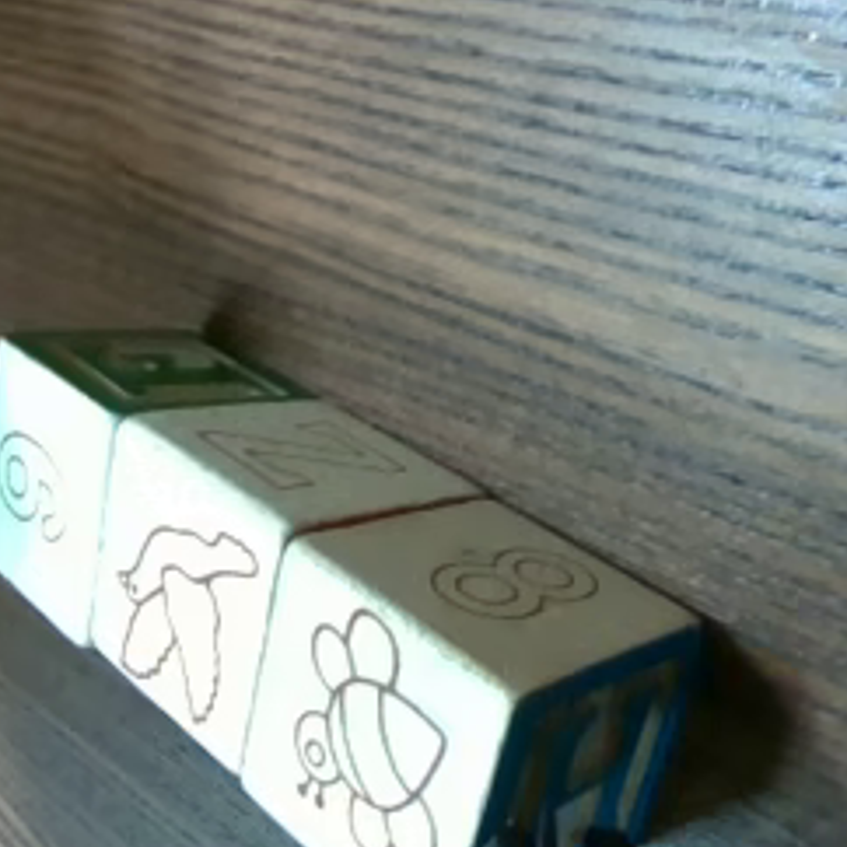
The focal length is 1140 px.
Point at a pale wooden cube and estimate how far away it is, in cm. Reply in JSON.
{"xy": [477, 659], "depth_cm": 9.3}
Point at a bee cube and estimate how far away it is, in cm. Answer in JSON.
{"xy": [78, 379], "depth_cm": 12.9}
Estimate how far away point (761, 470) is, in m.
0.11
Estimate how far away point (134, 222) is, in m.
0.17
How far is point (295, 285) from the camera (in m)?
0.15
